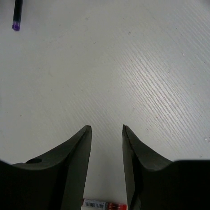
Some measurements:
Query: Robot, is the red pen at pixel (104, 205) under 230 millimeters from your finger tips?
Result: yep
